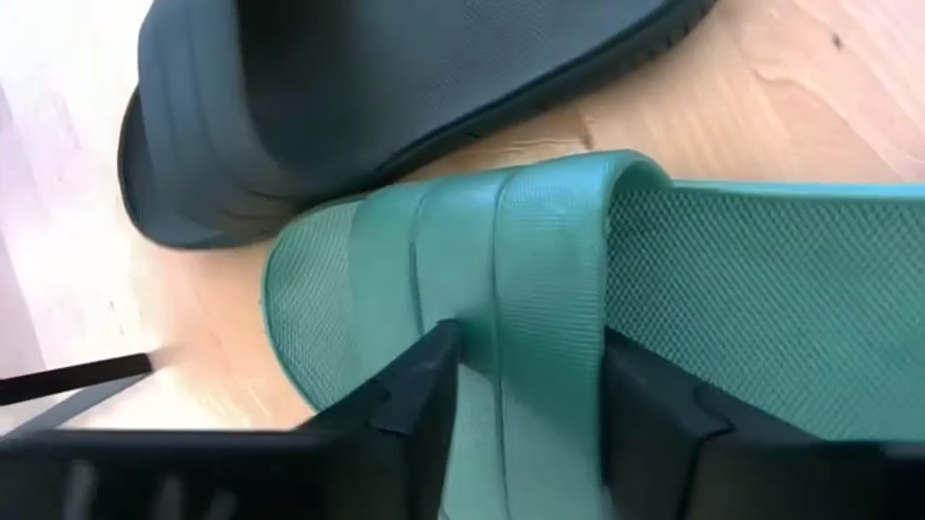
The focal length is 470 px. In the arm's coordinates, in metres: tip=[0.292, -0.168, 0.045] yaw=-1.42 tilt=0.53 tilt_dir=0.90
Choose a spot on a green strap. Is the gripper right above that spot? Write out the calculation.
Green strap: at (528, 275)
Going straight down, the gripper lands at: (509, 347)
Error right in the image ≈ 0.009 m
Error up in the image ≈ 0.017 m
Image right, in the arm's axes = (cos(yaw), sin(yaw)) = (cos(-1.42), sin(-1.42)) = (0.150, -0.989)
Image up, in the arm's axes = (-sin(yaw), cos(yaw)) = (0.989, 0.150)
Move = error right × image right + error up × image up = 0.009 × (0.150, -0.989) + 0.017 × (0.989, 0.150) = (0.018, -0.006) m
New position = tip + move = (0.292, -0.168) + (0.018, -0.006) = (0.310, -0.174) m
Length of the move = √(0.018² + (-0.006)²) = 0.019 m
Lined up (within 0.02 m)? 0.019 < 0.02, so yes
